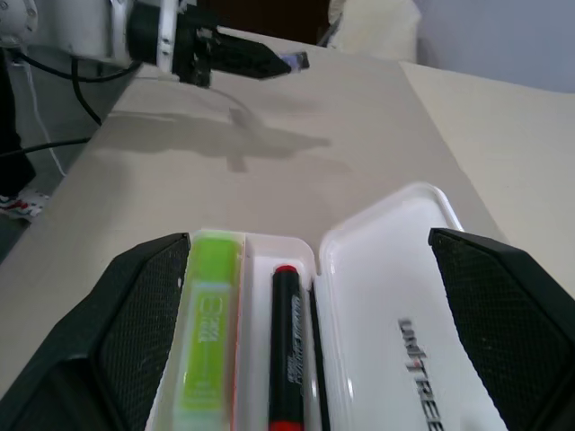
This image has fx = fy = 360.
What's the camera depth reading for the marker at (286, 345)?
around 19.2 centimeters
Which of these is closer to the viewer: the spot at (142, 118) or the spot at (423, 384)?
the spot at (423, 384)
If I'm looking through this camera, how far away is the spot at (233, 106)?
around 38.8 centimeters
